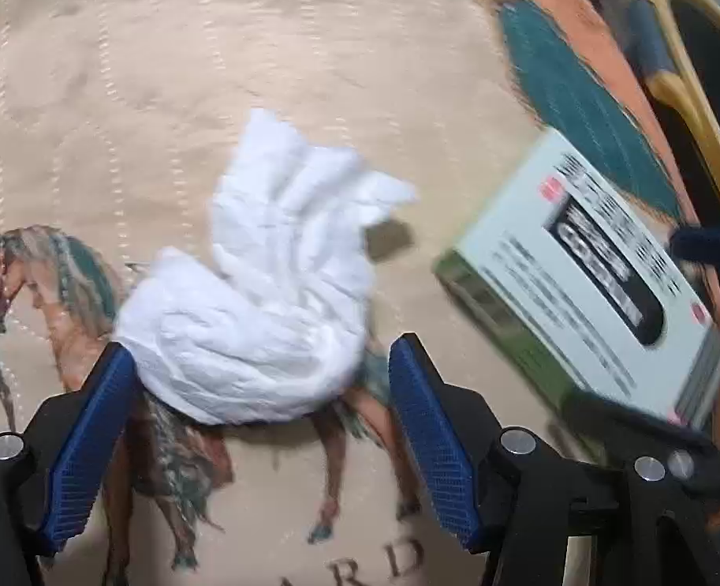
Compute the depth of the point at (313, 249) in camera coordinates. In centimetres, please. No need to be exact.

13 centimeters.

distance from the point at (350, 556) to the point at (656, 21)? In centimetres, please. No need to be exact.

31 centimeters.

Can the camera see the crumpled tissue right now? Reply YES or NO.

YES.

